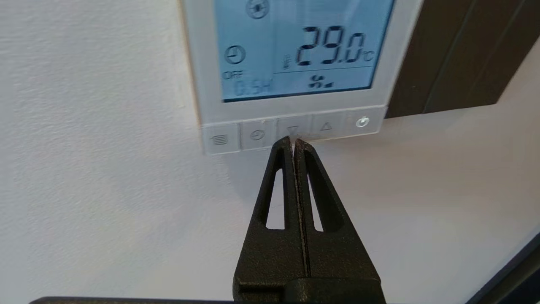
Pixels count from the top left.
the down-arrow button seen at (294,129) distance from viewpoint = 12.4 centimetres
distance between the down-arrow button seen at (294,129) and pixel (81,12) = 8.9 centimetres
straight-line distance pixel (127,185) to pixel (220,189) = 4.9 centimetres
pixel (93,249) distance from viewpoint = 16.3 centimetres
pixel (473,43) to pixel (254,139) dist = 11.5 centimetres
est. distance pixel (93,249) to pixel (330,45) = 17.3 centimetres
